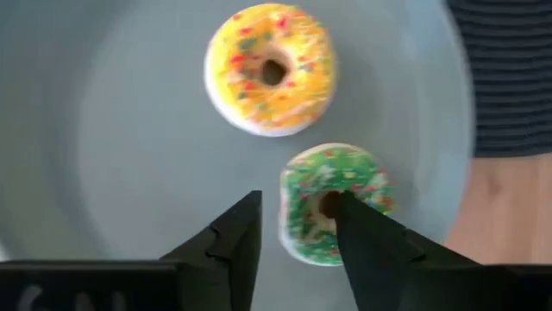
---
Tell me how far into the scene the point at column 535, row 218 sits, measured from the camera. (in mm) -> Roughly 144 mm from the viewpoint.
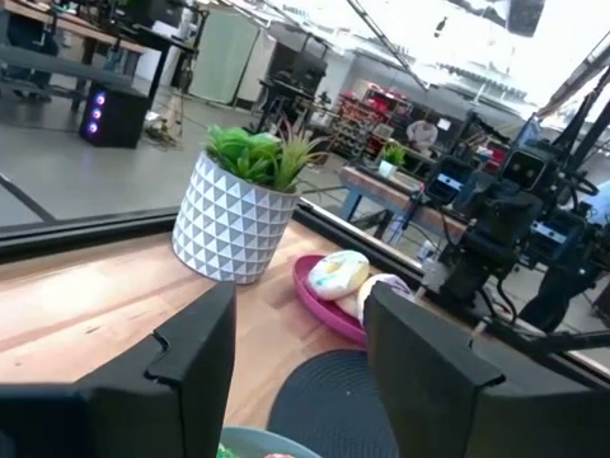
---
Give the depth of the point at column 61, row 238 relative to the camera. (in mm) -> It's 407 mm away.
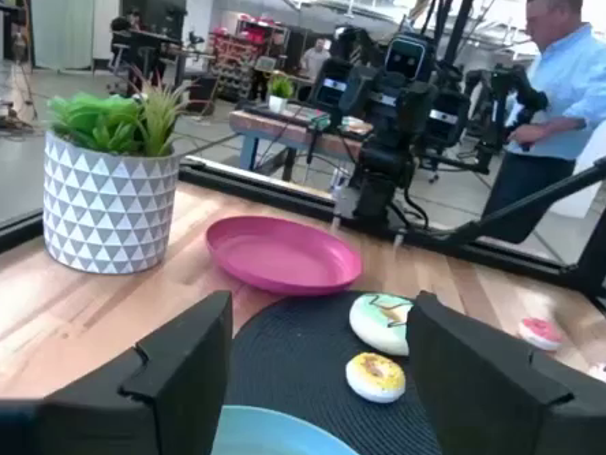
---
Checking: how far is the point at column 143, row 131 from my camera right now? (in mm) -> The camera is 452 mm from the point at column 143, row 131.
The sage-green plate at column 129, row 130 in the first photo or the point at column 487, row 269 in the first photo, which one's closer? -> The point at column 487, row 269 in the first photo, by the look of it.
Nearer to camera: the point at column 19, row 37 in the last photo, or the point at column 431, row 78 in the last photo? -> The point at column 431, row 78 in the last photo is closer to the camera.
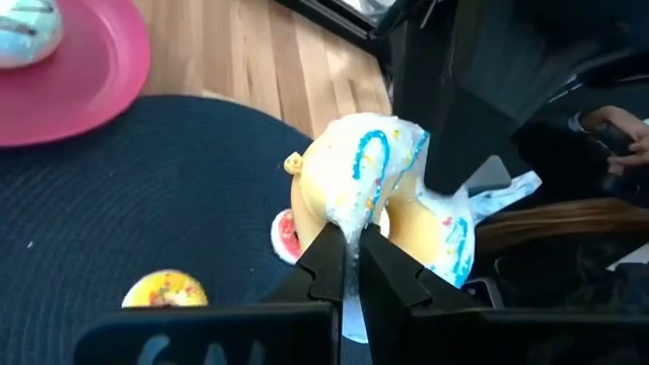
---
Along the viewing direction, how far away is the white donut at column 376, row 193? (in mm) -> Roughly 103 mm.
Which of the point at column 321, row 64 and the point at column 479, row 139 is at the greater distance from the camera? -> The point at column 321, row 64 is the more distant one.
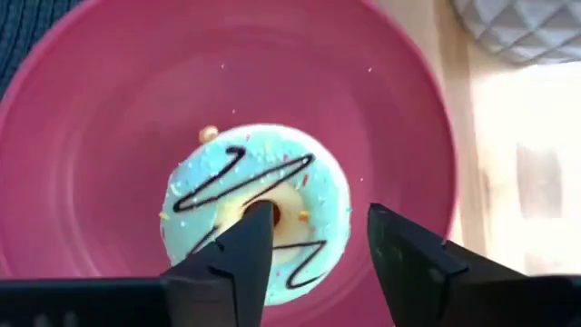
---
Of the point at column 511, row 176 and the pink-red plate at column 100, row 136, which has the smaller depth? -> The pink-red plate at column 100, row 136, by the look of it.
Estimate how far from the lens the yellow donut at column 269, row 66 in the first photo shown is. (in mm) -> I'd estimate 113 mm.
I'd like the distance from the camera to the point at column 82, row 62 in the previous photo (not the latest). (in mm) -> I'd say 256 mm.
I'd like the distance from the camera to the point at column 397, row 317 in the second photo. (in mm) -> Looks like 84 mm.
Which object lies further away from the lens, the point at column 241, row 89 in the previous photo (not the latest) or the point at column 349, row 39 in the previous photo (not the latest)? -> The point at column 349, row 39 in the previous photo (not the latest) is further.
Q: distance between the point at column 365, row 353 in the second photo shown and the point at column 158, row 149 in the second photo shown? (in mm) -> The distance is about 4919 mm.
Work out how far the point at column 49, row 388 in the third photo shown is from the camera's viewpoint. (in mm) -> 307 mm.
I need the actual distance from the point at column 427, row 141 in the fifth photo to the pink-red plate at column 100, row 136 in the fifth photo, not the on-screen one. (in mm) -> Approximately 153 mm.
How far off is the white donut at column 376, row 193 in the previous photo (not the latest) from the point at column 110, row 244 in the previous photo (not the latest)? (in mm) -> It's about 199 mm.
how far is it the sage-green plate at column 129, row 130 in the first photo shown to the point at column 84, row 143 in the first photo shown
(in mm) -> About 20 mm.
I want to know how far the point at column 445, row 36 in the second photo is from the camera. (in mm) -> Around 5672 mm.
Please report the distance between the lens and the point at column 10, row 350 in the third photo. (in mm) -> The point at column 10, row 350 in the third photo sits about 332 mm away.
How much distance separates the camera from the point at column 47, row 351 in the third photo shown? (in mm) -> 340 mm from the camera.
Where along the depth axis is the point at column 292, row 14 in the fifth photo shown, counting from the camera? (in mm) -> Its depth is about 134 mm.
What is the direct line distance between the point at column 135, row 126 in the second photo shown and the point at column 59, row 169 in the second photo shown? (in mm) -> approx 1285 mm
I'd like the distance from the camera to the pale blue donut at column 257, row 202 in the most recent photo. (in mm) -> It's roughly 104 mm from the lens.
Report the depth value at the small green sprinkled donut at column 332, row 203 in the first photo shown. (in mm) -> Close to 106 mm.
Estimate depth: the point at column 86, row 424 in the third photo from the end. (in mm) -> Depth: 42 mm.
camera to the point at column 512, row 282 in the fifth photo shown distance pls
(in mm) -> Somewhere near 44 mm.
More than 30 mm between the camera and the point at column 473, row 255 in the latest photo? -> Yes
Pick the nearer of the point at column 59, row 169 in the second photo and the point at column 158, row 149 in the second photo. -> The point at column 59, row 169 in the second photo is closer to the camera.
